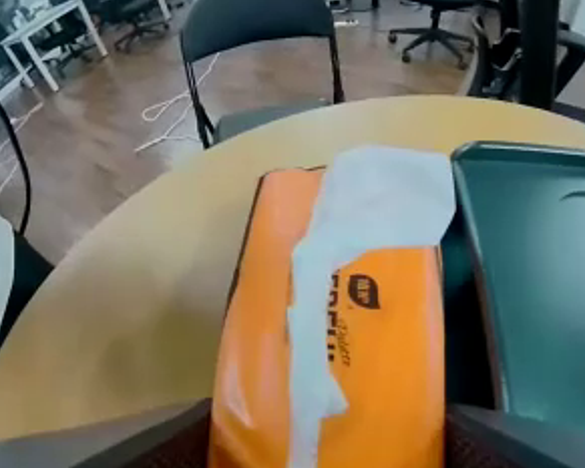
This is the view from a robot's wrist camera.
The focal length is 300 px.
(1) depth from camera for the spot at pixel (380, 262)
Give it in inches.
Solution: ~3.3 inches
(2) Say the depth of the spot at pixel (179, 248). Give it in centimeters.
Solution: ~26.8 centimeters
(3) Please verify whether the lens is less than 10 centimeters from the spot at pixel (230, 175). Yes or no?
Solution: No
